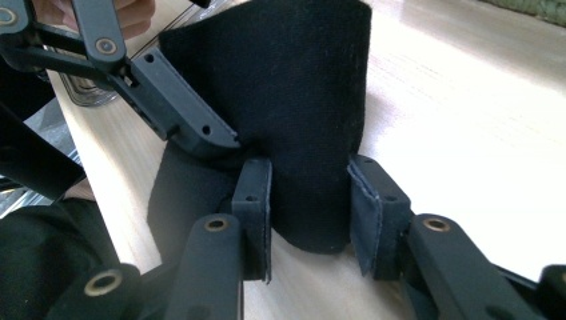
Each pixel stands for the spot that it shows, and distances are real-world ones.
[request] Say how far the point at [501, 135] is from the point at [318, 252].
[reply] Roughly 7.8 cm in a straight line.
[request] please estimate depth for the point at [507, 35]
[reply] 11.8 cm or so.
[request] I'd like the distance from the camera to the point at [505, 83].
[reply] 11.0 cm.
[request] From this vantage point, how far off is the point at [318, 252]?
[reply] Approximately 10.6 cm.
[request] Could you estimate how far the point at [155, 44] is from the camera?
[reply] That's 19.5 cm.
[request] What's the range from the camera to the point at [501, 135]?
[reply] Depth: 10.3 cm.
